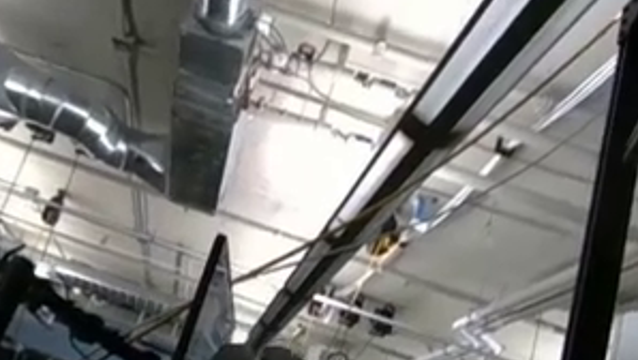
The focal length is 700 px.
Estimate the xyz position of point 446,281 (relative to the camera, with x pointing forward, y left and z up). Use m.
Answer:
(4.346, -0.748, -0.624)

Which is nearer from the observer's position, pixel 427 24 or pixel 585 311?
pixel 585 311

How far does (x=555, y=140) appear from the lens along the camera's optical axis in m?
3.035

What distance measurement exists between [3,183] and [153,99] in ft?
6.024

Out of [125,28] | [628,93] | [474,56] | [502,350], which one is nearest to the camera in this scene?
[628,93]

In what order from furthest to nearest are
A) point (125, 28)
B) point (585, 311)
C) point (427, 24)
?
point (125, 28)
point (427, 24)
point (585, 311)

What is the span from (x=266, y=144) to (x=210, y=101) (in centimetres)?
55.3

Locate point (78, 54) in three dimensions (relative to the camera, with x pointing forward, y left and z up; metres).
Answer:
(3.372, 1.198, 0.627)

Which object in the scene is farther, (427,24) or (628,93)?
(427,24)

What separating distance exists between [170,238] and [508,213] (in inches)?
95.15

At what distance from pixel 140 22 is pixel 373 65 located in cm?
103.2

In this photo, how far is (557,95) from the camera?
111.82 inches

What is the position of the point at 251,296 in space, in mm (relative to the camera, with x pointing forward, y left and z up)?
(4408, 439, -750)

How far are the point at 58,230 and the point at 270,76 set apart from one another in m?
2.564

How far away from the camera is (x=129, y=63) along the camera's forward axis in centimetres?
330.7

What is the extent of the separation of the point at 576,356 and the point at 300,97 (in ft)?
8.074

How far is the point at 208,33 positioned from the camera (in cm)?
269.2

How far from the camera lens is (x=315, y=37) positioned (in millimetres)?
2845

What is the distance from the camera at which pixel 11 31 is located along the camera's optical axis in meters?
3.326

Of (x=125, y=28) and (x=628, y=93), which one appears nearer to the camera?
(x=628, y=93)

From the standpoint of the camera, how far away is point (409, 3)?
2570mm

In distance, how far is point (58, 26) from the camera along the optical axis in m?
3.195

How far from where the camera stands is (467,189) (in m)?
3.431
